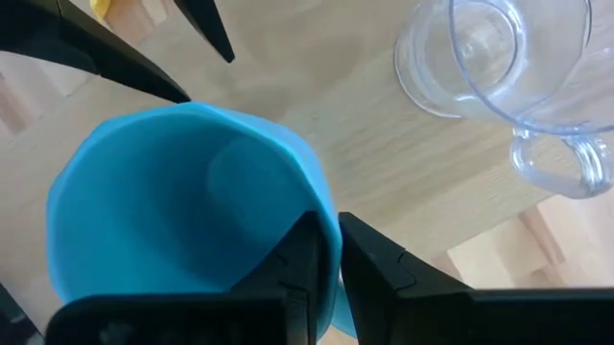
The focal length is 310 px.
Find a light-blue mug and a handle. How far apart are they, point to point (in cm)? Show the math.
Light-blue mug: pixel (190, 181), depth ≈ 15.1 cm
Handle: pixel (589, 149), depth ≈ 9.6 cm
Difference in the image plane ≈ 14.4 cm
Depth difference = 15.1 - 9.6 = 5.5 cm
Straight-line distance = sqrt(difference in the image plane^2 + depth difference^2) = sqrt(14.4^2 + 5.5^2) = 15.4 cm
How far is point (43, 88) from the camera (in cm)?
34.1
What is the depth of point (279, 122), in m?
0.179
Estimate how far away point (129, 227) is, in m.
0.122
